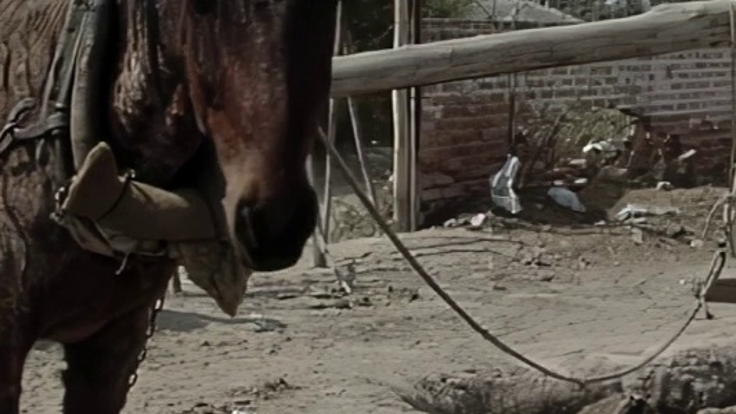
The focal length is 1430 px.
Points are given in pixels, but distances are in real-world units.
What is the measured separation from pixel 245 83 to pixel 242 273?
607 mm

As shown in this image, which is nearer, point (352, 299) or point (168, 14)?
point (168, 14)

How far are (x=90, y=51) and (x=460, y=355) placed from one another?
549 centimetres

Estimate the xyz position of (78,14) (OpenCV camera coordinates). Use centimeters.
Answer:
(-69, -46, 340)

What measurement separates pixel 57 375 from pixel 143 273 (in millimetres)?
4619

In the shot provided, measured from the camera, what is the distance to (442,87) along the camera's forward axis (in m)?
13.7

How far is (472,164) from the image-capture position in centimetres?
1409

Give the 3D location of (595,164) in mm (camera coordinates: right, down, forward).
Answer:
(2395, -449, 15246)

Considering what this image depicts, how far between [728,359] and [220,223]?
549 centimetres

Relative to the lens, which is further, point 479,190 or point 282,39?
point 479,190

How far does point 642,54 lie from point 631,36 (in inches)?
7.2

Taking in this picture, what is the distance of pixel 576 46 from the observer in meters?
6.24

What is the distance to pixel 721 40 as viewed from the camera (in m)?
6.30

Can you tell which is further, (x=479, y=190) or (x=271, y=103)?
(x=479, y=190)

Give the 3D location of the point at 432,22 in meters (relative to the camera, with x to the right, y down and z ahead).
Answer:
(0.60, -1.72, 13.52)

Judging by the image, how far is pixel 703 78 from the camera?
1707cm

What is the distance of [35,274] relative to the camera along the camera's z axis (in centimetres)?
338

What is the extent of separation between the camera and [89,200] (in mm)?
3115

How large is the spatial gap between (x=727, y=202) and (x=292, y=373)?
3010 mm

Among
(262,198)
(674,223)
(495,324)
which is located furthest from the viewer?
(674,223)

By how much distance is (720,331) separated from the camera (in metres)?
8.50

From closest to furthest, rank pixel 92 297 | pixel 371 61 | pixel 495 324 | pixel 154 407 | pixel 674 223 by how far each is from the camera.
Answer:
pixel 92 297 → pixel 371 61 → pixel 154 407 → pixel 495 324 → pixel 674 223

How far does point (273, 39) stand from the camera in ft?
9.49
